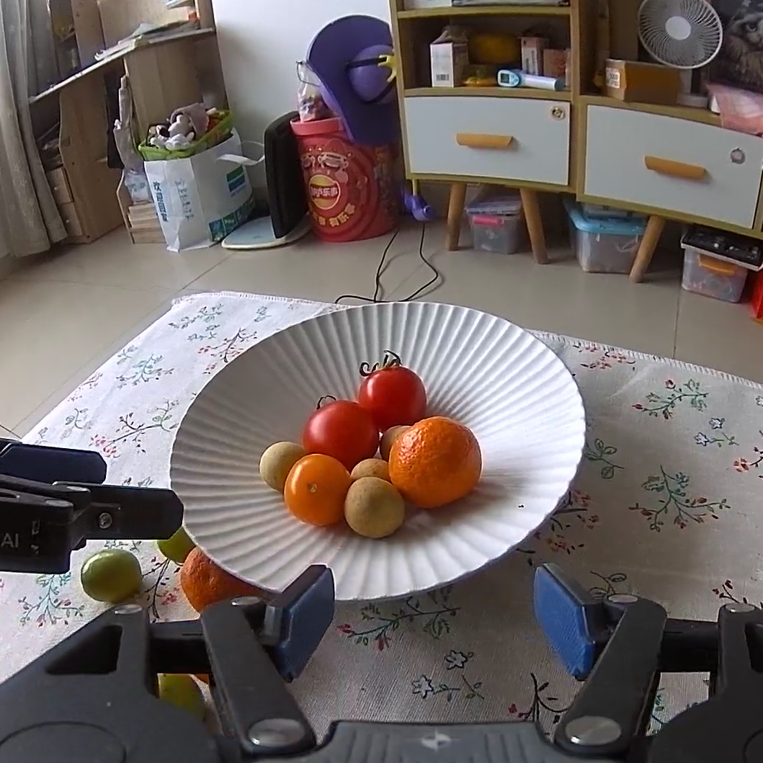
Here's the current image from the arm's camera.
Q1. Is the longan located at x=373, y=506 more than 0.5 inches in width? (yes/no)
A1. yes

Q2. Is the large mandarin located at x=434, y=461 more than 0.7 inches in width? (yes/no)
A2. yes

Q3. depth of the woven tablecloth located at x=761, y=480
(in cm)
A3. 26.2 centimetres

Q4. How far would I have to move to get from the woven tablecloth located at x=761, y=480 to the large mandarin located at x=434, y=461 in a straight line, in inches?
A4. 7.5 inches

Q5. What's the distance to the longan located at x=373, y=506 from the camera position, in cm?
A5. 22.0 centimetres

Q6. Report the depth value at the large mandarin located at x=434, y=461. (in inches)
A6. 8.8 inches

